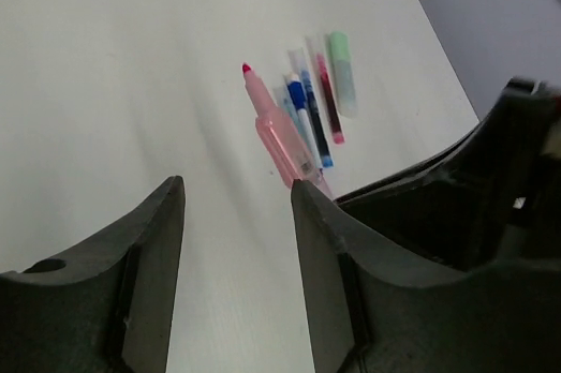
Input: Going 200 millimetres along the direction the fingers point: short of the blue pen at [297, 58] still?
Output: Yes
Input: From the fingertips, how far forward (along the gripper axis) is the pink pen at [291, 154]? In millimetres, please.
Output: The forward offset of the pink pen at [291, 154] from the gripper's fingertips along the gripper's axis is 52 millimetres.
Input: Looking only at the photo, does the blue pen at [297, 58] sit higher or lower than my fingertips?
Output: In the photo, the blue pen at [297, 58] appears higher than the fingertips.
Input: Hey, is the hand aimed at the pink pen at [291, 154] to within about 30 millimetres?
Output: No
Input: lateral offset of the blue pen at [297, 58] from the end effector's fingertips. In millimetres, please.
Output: To be in line with the blue pen at [297, 58], the fingertips should slide 56 millimetres right.
